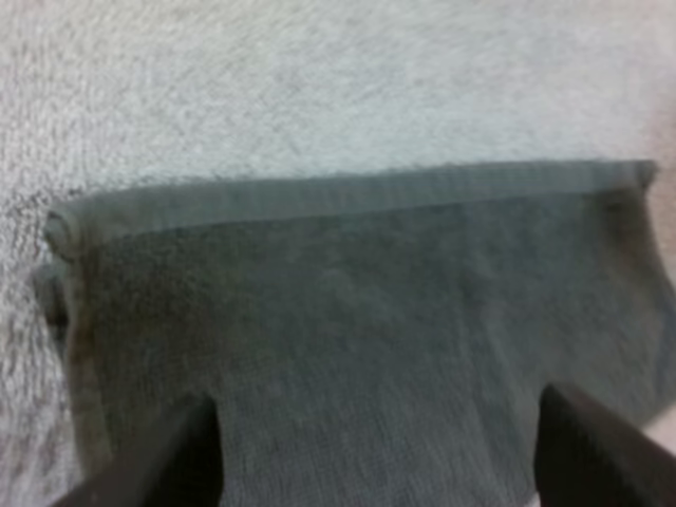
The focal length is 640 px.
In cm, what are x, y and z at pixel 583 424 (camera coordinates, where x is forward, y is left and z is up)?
(8.8, -3.1, -2.2)

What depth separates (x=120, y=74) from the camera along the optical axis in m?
0.182

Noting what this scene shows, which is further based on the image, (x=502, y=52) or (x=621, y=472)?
(x=502, y=52)

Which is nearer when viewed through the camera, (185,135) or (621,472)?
(621,472)

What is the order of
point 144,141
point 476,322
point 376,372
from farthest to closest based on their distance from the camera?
point 476,322
point 376,372
point 144,141

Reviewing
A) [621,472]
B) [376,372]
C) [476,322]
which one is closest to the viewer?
[621,472]

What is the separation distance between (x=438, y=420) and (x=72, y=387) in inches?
5.21

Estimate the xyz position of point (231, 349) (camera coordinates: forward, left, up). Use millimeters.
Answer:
(194, 36, -25)

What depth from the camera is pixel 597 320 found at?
314 millimetres

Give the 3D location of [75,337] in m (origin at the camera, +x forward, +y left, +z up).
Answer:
(0.169, 0.072, -0.019)

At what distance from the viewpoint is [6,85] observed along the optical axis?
0.538 ft

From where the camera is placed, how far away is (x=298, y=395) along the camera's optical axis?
20.7 centimetres

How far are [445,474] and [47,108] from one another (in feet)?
0.596

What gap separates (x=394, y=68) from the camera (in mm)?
248

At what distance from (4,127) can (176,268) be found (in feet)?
0.184

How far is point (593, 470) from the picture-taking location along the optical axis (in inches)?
3.29

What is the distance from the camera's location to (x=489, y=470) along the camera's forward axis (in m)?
0.259

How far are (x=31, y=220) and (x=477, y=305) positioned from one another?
0.550 ft

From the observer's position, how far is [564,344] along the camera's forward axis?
0.296 metres

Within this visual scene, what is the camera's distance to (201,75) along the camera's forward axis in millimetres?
197

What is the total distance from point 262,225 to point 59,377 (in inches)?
2.87

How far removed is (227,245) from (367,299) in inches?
2.23

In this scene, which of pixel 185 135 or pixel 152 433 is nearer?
pixel 152 433
